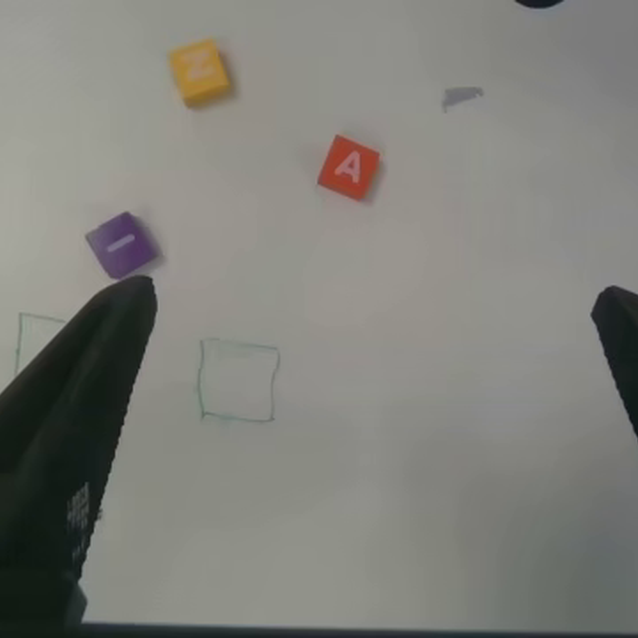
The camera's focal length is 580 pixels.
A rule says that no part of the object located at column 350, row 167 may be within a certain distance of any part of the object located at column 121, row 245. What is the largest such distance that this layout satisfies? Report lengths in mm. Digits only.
108
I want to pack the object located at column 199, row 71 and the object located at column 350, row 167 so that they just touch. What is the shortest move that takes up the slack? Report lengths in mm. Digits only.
70
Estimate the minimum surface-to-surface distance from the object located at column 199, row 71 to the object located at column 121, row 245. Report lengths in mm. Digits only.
77
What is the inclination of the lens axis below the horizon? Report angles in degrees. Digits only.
86
